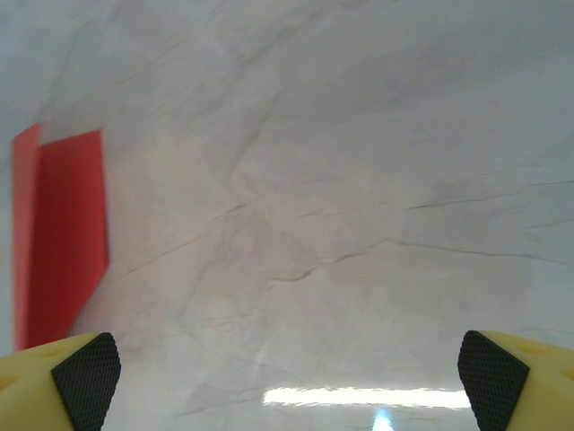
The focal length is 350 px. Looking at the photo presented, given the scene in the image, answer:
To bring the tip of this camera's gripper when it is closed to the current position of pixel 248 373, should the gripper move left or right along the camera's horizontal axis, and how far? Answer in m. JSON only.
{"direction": "left", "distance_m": 0.021}

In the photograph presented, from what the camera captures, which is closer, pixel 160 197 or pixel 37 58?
pixel 160 197

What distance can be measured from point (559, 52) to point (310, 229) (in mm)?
129

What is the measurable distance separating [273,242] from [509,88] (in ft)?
0.430

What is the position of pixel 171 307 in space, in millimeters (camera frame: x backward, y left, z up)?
(-227, 72, -59)

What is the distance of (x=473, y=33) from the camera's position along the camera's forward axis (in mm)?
153

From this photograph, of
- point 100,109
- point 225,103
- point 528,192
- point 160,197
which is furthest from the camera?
point 100,109

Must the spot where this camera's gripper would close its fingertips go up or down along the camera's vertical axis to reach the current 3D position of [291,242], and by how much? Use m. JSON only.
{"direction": "up", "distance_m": 0.021}

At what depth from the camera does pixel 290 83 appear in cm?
18.9

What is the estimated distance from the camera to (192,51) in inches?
8.46

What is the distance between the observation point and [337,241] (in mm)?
180

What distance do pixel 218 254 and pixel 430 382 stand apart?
0.425 ft

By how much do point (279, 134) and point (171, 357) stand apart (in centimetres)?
15.8

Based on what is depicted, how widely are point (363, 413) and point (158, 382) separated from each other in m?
0.137

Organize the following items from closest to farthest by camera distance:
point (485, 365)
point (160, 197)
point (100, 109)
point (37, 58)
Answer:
point (485, 365) → point (160, 197) → point (100, 109) → point (37, 58)

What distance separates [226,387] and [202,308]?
49 millimetres

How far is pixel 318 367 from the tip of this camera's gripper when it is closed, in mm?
105

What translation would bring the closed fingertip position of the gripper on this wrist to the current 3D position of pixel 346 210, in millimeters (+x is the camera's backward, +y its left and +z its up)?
(-85, -31, 38)

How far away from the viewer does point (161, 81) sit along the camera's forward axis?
0.225 meters

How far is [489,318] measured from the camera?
0.502ft

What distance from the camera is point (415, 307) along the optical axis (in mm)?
166

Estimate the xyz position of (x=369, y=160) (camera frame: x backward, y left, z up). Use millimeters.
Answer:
(-173, -42, 28)

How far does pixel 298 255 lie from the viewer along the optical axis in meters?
0.190

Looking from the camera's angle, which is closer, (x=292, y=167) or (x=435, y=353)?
(x=435, y=353)

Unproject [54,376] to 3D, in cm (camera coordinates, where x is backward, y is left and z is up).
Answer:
(-7.0, 4.6, -3.2)

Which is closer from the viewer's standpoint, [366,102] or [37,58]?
[366,102]

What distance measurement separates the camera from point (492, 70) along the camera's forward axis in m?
0.150
